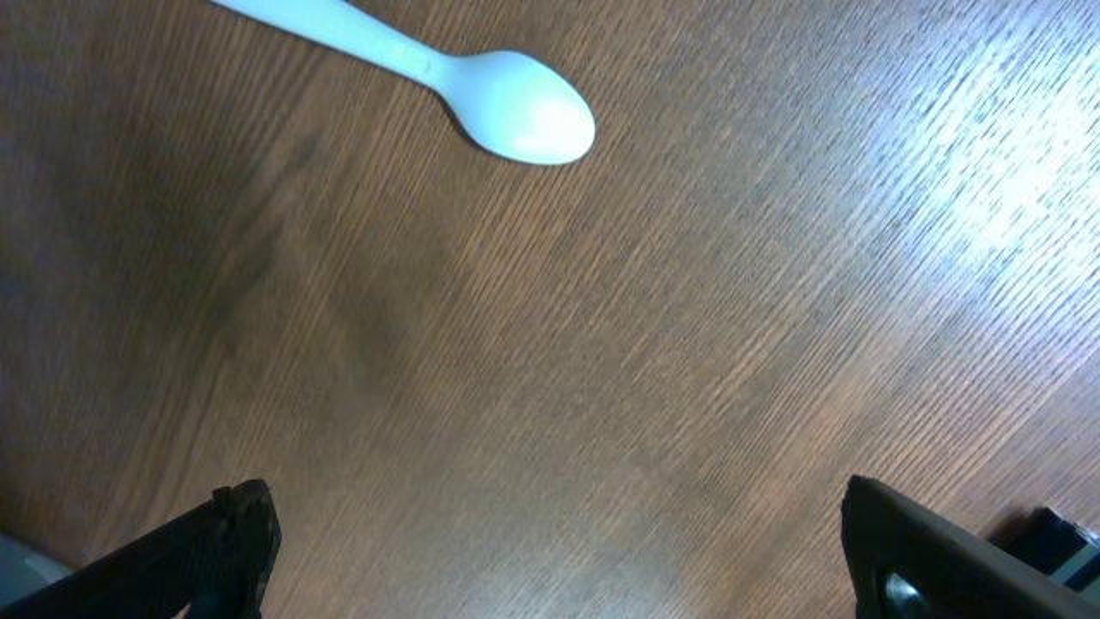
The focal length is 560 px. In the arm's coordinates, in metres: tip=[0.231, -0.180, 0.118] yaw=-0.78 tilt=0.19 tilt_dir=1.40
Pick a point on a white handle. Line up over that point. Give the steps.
White handle: at (380, 49)
Where the gripper would land: (583, 309)
Gap right in the image: about -0.073 m
Gap up in the image: about 0.094 m
Image right, in the arm's axes = (cos(yaw), sin(yaw)) = (cos(-0.78), sin(-0.78)) = (0.711, -0.703)
Image up, in the arm's axes = (-sin(yaw), cos(yaw)) = (0.703, 0.711)
Move = gap right * image right + gap up * image up = -0.073 * (0.711, -0.703) + 0.094 * (0.703, 0.711) = (0.014, 0.118) m
Goal = tip + move = (0.231, -0.180) + (0.014, 0.118) = (0.245, -0.062) m
Length of the move = sqrt(0.014^2 + 0.118^2) = 0.119 m
Lined up before moving (within 0.02 m)? 0.119 >= 0.02, so no
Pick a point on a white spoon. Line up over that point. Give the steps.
White spoon: at (521, 110)
Where the gripper would land: (583, 309)
Gap right in the image: about -0.022 m
Gap up in the image: about 0.073 m
Image right, in the arm's axes = (cos(yaw), sin(yaw)) = (cos(-0.78), sin(-0.78)) = (0.711, -0.703)
Image up, in the arm's axes = (-sin(yaw), cos(yaw)) = (0.703, 0.711)
Move = gap right * image right + gap up * image up = -0.022 * (0.711, -0.703) + 0.073 * (0.703, 0.711) = (0.036, 0.067) m
Goal = tip + move = (0.231, -0.180) + (0.036, 0.067) = (0.267, -0.113) m
Length of the move = sqrt(0.036^2 + 0.067^2) = 0.076 m
Lined up before moving (within 0.02 m)? 0.076 >= 0.02, so no
